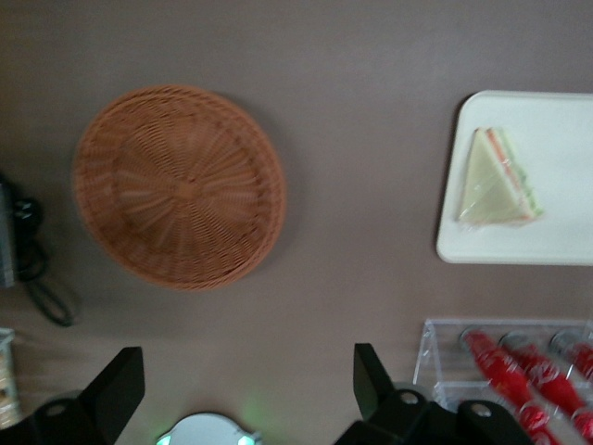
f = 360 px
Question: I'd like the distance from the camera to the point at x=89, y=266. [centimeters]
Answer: 59 centimeters

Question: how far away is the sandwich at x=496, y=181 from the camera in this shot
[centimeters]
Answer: 56 centimeters

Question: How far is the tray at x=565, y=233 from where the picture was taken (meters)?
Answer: 0.59 meters

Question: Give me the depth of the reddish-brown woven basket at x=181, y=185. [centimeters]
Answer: 54 centimeters

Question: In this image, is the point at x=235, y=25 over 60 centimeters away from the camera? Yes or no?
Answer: no

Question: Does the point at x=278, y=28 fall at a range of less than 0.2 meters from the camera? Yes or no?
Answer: no

